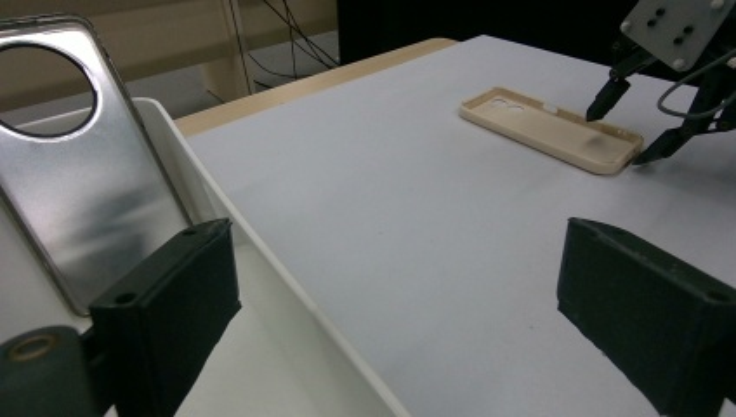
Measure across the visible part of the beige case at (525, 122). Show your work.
Physical size: about 17.4 cm
Edges: (464, 101), (631, 159)
Size in the image = sqrt((631 - 464)^2 + (159 - 101)^2) = 177 px
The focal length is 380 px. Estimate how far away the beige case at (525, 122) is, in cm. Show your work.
Distance = focal length * physical size / size in the image = 380 * 17.4 / 177 = 37.4 cm
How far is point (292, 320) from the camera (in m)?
0.148
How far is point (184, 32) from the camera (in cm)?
144.3
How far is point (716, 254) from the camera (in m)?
0.265
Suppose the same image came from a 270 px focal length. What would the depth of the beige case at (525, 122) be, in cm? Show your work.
Distance = focal length * physical size / size in the image = 270 * 17.4 / 177 = 26.5 cm
